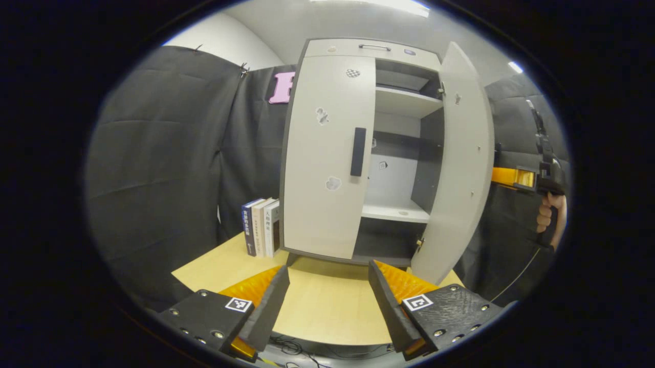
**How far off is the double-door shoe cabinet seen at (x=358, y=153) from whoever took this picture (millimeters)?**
424 mm

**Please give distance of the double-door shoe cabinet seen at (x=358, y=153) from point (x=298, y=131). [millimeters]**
203 mm

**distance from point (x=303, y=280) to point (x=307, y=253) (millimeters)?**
137 mm

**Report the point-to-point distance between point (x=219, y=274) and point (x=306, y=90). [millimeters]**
844 mm

